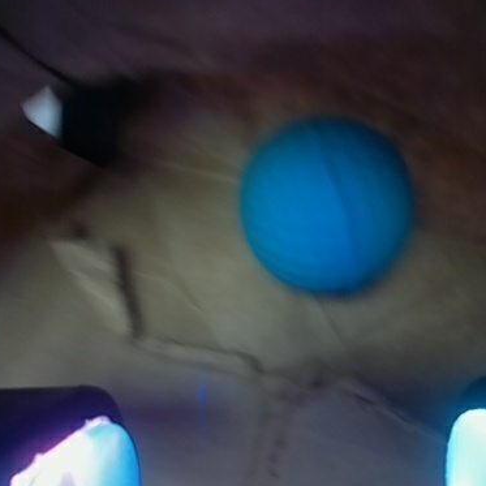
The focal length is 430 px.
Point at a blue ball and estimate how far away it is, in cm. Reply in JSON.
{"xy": [327, 186], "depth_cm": 8.5}
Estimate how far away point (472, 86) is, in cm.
9.3
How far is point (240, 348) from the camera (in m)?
0.10
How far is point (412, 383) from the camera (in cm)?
10.5
